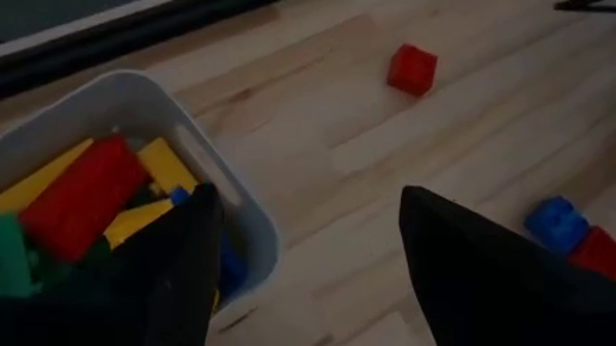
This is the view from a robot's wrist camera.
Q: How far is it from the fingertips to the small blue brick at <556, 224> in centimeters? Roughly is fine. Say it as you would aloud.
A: Thirty-one centimetres.
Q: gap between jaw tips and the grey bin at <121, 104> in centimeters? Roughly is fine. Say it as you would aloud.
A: Nineteen centimetres.
